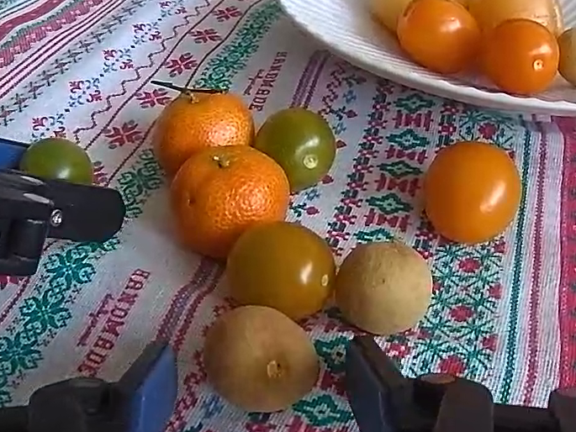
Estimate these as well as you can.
<question>How wide does the hand have to open to take the small tan fruit near (383, 281)? (in cm)</question>
<answer>2.7 centimeters</answer>
<question>whats closer to the camera the small tan fruit near (383, 281) or the orange tomato near (472, 182)
A. the small tan fruit B. the orange tomato</question>
<answer>A</answer>
